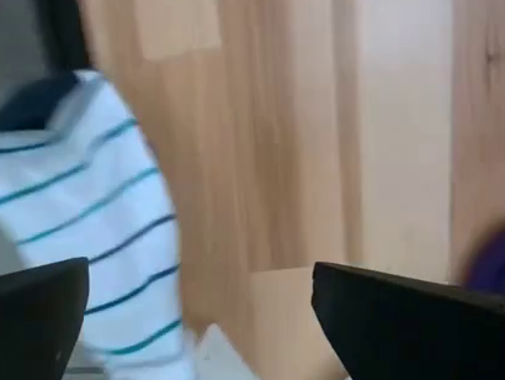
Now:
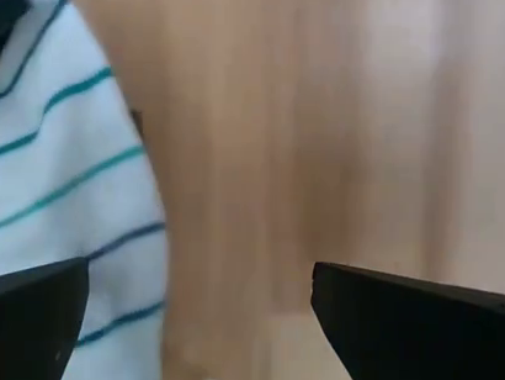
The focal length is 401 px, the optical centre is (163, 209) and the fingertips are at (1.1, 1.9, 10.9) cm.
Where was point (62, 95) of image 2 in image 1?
[104, 138]
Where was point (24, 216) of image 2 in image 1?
[82, 217]
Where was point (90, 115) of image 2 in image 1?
[123, 149]
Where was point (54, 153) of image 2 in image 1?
[101, 175]
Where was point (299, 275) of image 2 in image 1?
[267, 237]
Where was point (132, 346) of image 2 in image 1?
[162, 293]
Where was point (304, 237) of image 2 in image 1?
[265, 203]
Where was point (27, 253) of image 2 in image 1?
[86, 242]
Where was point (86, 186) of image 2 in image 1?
[123, 195]
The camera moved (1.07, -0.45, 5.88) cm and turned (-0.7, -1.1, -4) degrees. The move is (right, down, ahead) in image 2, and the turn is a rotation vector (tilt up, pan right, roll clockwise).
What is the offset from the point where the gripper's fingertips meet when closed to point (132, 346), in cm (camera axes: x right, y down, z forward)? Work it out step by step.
Match in image 1: (162, 293)
Lens distortion: small
Without the rotation = (162, 293) rotated by (0.7, 1.1, 4) degrees = (164, 288)
Disparity in y = 288 - 346 = -58 px
Pixels from centre = 288 - 209 = 79 px
Depth = (focal length * move down - pixels from centre * move ahead) / disparity = (401 * (-0.45) - 79 * 5.88) / (-58) = (-180.45 - 464.52) / (-58) = -644.97 / (-58) = 11.1 cm
Right of the camera = (x - centre x) * depth / focal length = (132 - 163) * 11.1 / 401 = -0.9 cm
Down from the camera = (y - centre y) * depth / focal length = (346 - 209) * 11.1 / 401 = 3.8 cm
Offset = (right, down, depth) - fingertips = (-0.9, 3.8, 11.1) - (1.1, 1.9, 10.9) = (-2.0, 1.9, 0.2) cm
Would the fingertips close on that exact spot? no
